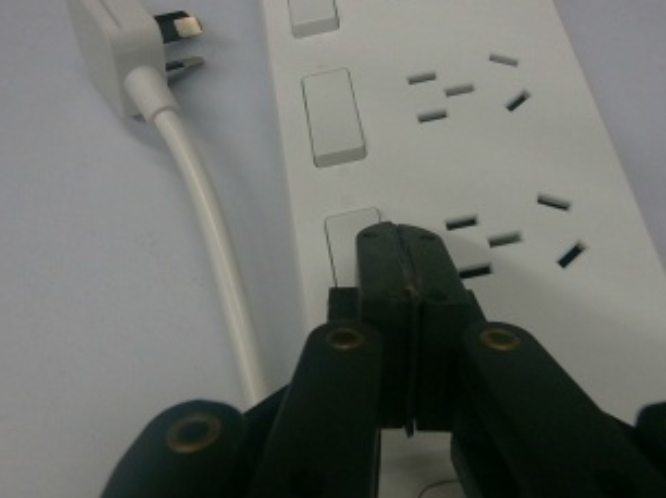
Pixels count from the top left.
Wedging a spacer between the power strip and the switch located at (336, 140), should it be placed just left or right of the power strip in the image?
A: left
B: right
A
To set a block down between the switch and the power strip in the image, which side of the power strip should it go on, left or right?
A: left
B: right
A
